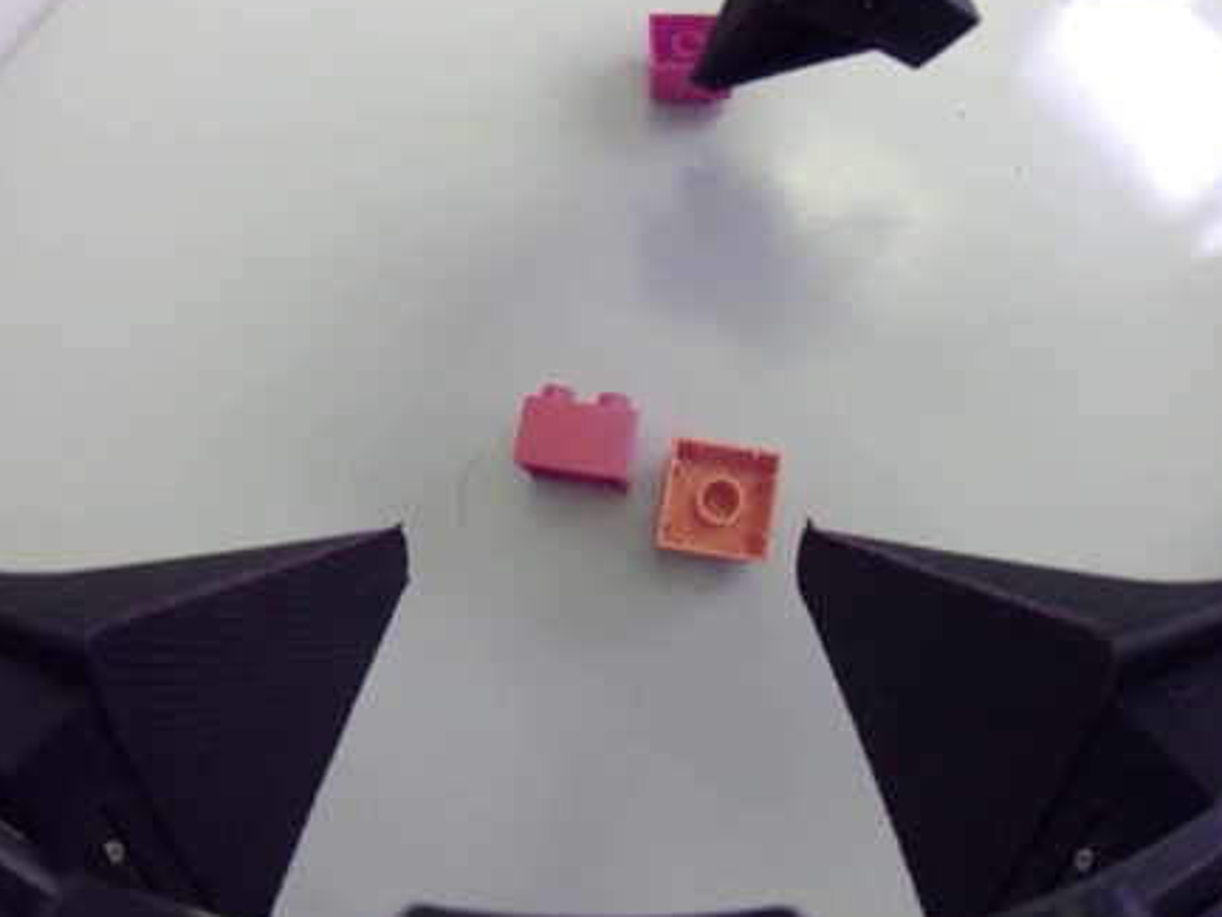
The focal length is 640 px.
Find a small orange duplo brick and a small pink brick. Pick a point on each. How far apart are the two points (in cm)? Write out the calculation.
Small orange duplo brick: pixel (718, 509), depth ≈ 17.9 cm
Small pink brick: pixel (678, 29), depth ≈ 22.6 cm
Gap in the image plane ≈ 17.5 cm
Depth gap = 22.6 - 17.9 = 4.7 cm
Distance = √(gap in the image plane² + depth gap²) = √(17.5² + 4.7²) = 18.1 cm
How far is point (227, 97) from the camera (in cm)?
25.8
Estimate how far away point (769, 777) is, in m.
0.169
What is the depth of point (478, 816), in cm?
17.0
